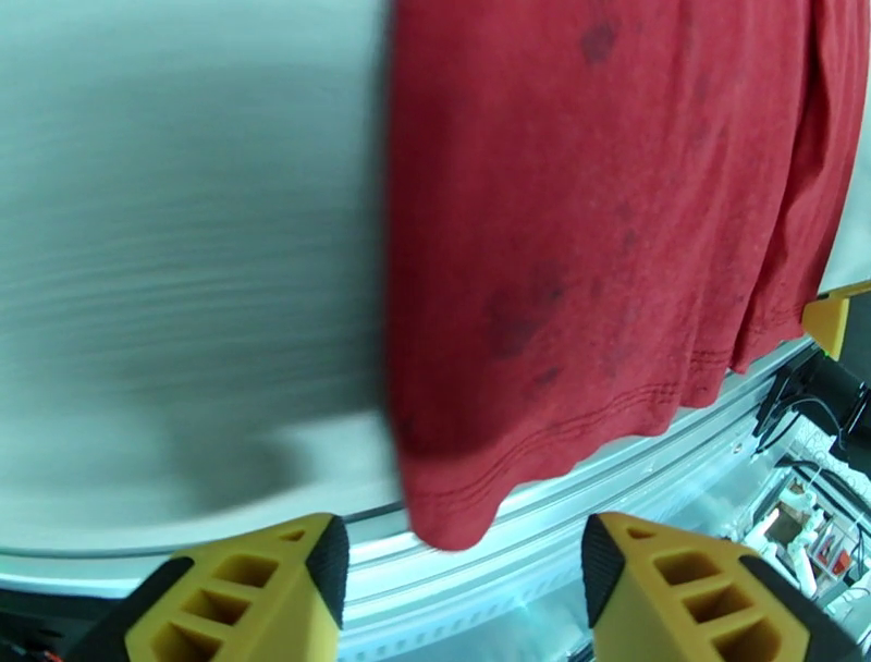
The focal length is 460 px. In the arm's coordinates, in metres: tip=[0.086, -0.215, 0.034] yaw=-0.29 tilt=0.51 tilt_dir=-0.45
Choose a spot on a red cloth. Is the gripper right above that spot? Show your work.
Red cloth: pixel (621, 173)
Spot straight below the gripper: (416, 483)
Gap right in the picture ≈ 0.055 m
Gap up in the picture ≈ 0.069 m
Picture right, in the arm's axes = (cos(yaw), sin(yaw)) = (cos(-0.29), sin(-0.29)) = (0.958, -0.286)
Picture up, in the arm's axes = (-sin(yaw), cos(yaw)) = (0.286, 0.958)
Move = gap right · picture right + gap up · picture up = 0.055 · (0.958, -0.286) + 0.069 · (0.286, 0.958) = (0.072, 0.050) m
New position = tip + move = (0.086, -0.215) + (0.072, 0.050) = (0.158, -0.165) m
Length of the move = √(0.072² + 0.050²) = 0.088 m
Lined up (within 0.02 m)? 0.088 ≥ 0.02, so no
